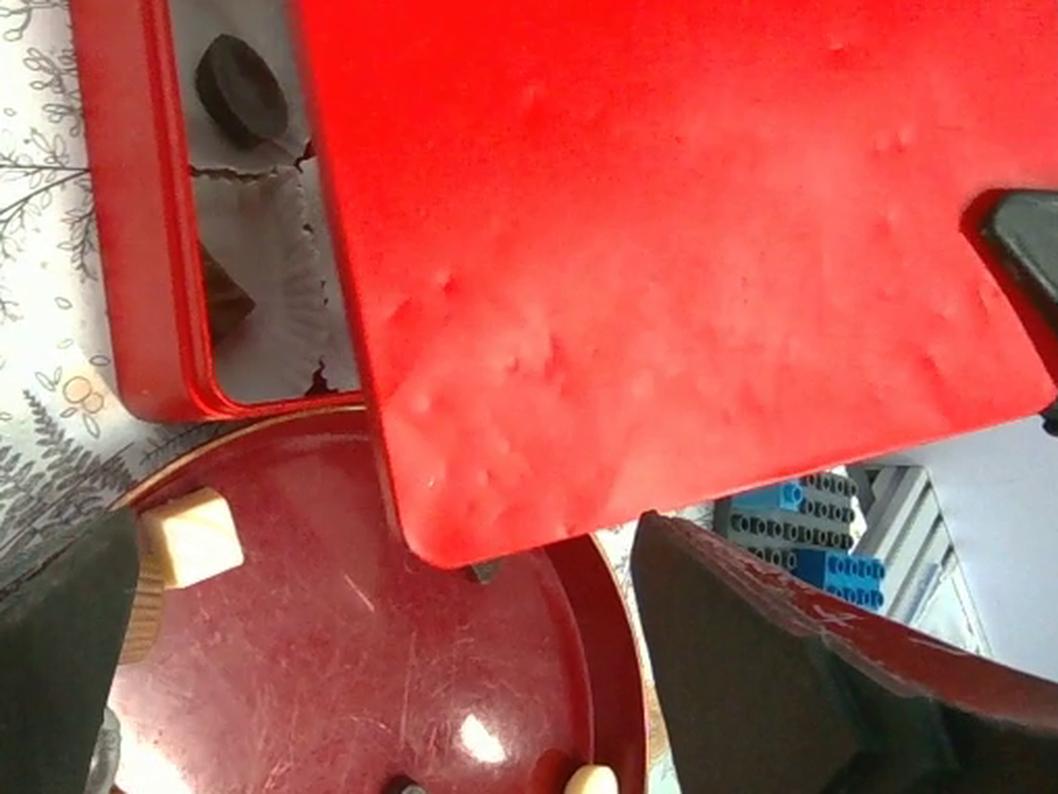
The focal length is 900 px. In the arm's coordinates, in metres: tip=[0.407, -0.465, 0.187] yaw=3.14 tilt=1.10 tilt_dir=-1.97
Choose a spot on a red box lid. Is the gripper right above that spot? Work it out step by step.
Red box lid: pixel (672, 119)
Spot straight below the gripper: (73, 521)
Gap right in the picture ≈ 0.090 m
Gap up in the picture ≈ 0.099 m
Picture right, in the arm's axes = (cos(yaw), sin(yaw)) = (cos(3.14), sin(3.14)) = (-1.000, 0.002)
Picture up, in the arm's axes = (-sin(yaw), cos(yaw)) = (-0.002, -1.000)
Move = gap right × picture right + gap up × picture up = 0.090 × (-1.000, 0.002) + 0.099 × (-0.002, -1.000) = (-0.090, -0.099) m
Goal = tip + move = (0.407, -0.465) + (-0.090, -0.099) = (0.317, -0.564) m
Distance to move = √((-0.090)² + (-0.099)²) = 0.134 m
Lined up (within 0.02 m)? 0.134 ≥ 0.02, so no
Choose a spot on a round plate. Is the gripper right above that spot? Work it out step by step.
Round plate: pixel (348, 670)
Spot straight below the gripper: (73, 521)
Gap right in the picture ≈ 0.104 m
Gap up in the picture ≈ -0.057 m
Picture right, in the arm's axes = (cos(yaw), sin(yaw)) = (cos(3.14), sin(3.14)) = (-1.000, 0.002)
Picture up, in the arm's axes = (-sin(yaw), cos(yaw)) = (-0.002, -1.000)
Move = gap right × picture right + gap up × picture up = 0.104 × (-1.000, 0.002) + (-0.057) × (-0.002, -1.000) = (-0.104, 0.057) m
Goal = tip + move = (0.407, -0.465) + (-0.104, 0.057) = (0.303, -0.408) m
Distance to move = √((-0.104)² + 0.057²) = 0.119 m
Lined up (within 0.02 m)? 0.119 ≥ 0.02, so no
